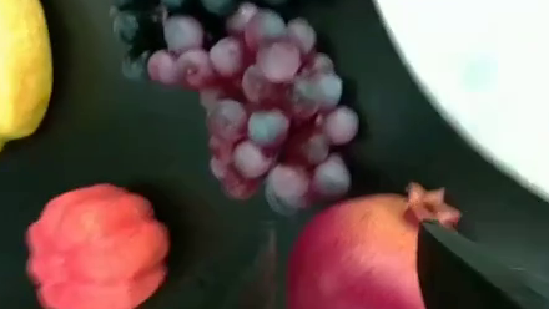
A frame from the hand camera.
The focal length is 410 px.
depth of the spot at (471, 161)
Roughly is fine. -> about 18 cm
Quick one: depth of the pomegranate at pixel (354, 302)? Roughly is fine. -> about 14 cm
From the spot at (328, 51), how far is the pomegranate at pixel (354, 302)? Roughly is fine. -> about 13 cm
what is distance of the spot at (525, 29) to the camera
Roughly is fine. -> about 17 cm
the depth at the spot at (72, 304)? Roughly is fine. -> about 22 cm
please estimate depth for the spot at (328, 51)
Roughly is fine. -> about 21 cm
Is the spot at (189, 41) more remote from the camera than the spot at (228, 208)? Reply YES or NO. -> NO
